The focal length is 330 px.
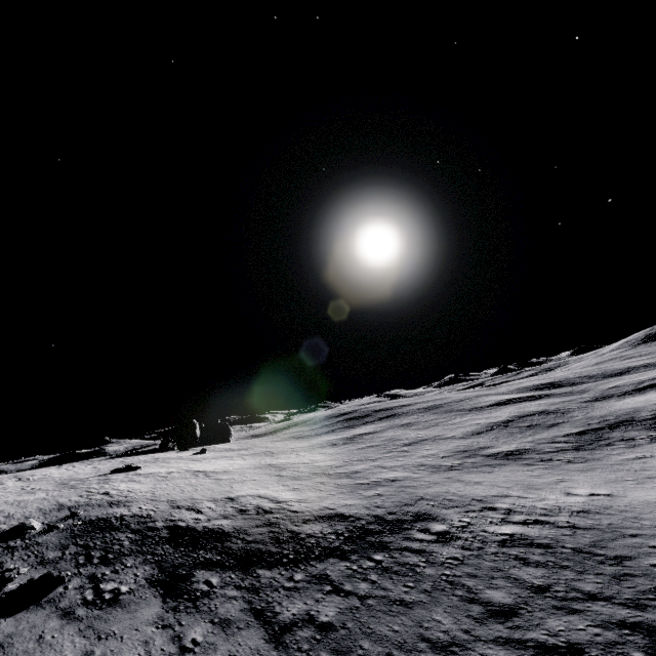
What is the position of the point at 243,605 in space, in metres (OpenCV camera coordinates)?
(-3.82, 12.53, 14.82)

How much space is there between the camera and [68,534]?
73.4 ft

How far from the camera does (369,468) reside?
3450cm

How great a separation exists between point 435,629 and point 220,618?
29.4 feet

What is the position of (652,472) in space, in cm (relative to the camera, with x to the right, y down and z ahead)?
(2011, 893, 2033)

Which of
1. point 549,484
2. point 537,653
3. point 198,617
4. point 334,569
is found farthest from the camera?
point 549,484

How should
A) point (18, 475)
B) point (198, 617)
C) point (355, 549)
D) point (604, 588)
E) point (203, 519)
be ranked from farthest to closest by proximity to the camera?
point (18, 475)
point (203, 519)
point (355, 549)
point (198, 617)
point (604, 588)

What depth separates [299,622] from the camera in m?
13.2

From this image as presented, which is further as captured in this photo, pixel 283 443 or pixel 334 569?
pixel 283 443

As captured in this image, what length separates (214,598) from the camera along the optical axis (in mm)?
15570

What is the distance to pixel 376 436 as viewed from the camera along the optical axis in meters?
60.3

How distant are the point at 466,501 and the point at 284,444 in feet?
196

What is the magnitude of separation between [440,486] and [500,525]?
786cm

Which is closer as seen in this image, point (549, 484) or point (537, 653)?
point (537, 653)

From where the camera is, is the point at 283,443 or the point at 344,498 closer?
the point at 344,498

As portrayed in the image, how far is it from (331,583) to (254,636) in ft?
12.9

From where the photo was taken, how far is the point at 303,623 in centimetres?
1308

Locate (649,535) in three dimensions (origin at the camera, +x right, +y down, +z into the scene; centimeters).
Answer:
(1377, 889, 1405)

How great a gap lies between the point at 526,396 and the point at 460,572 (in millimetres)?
63877

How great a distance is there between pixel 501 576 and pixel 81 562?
891 inches

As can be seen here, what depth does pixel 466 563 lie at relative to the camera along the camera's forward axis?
14914 millimetres

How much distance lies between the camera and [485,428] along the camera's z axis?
4409 cm

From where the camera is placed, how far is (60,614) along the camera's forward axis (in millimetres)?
15086
